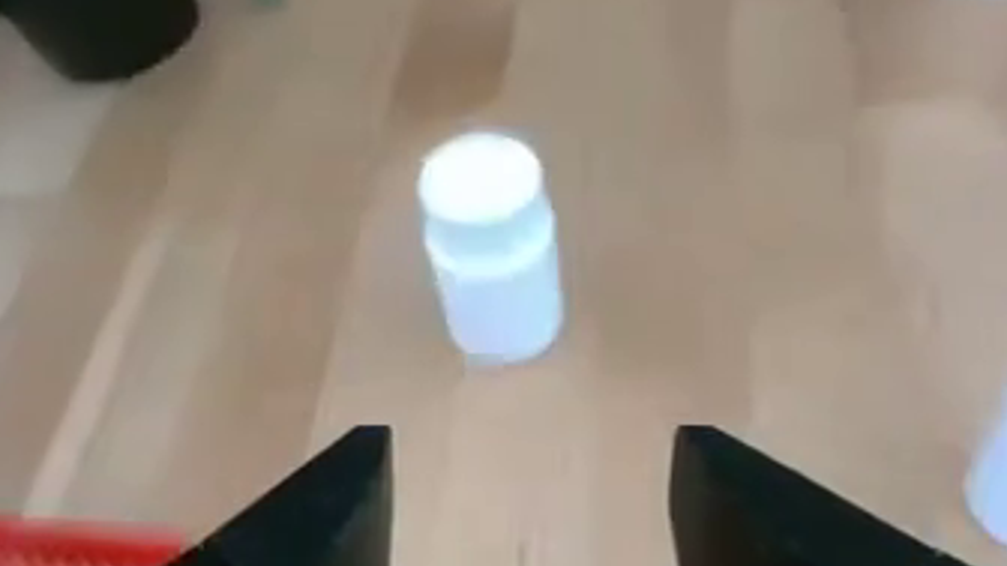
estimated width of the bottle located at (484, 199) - 37 mm
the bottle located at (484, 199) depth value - 270 mm
